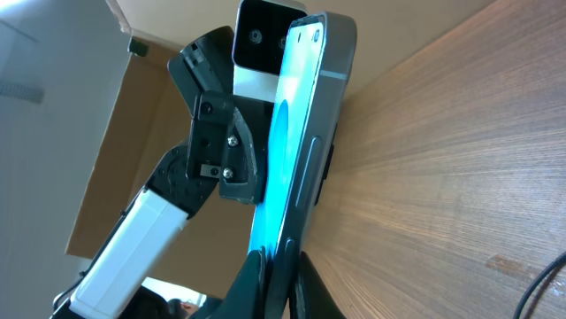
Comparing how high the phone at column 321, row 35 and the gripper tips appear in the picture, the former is higher.
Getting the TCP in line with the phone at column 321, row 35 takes 0.011 meters to the right and 0.069 meters up.
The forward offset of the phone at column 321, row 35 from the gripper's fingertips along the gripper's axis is 0.010 meters.
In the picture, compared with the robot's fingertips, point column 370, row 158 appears higher.
